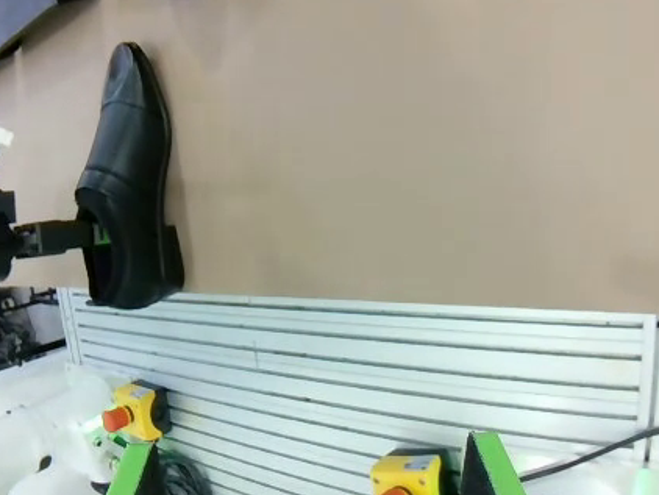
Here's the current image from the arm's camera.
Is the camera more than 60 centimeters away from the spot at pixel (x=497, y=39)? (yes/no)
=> no
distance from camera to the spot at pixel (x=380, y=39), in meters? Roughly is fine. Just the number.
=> 0.41
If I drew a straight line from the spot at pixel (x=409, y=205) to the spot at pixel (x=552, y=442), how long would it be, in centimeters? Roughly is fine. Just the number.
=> 30
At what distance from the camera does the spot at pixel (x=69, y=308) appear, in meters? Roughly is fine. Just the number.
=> 1.02
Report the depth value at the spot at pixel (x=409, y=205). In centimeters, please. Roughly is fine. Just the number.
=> 42
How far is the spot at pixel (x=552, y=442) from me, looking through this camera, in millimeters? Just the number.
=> 520
